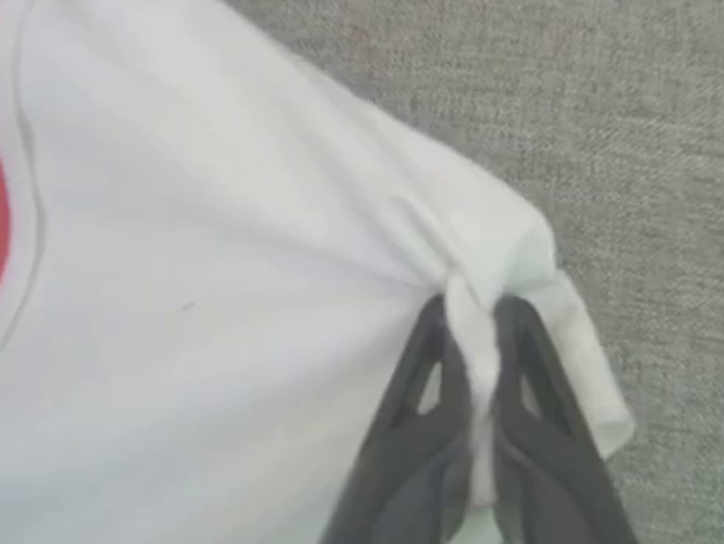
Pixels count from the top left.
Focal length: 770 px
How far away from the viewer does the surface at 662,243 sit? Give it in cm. 11.5cm.
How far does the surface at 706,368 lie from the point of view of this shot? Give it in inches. 4.4in.
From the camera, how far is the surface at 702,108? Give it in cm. 11.6cm.
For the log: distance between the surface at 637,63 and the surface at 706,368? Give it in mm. 50mm.
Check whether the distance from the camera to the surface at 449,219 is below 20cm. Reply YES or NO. YES.
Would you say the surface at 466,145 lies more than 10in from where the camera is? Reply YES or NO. NO.
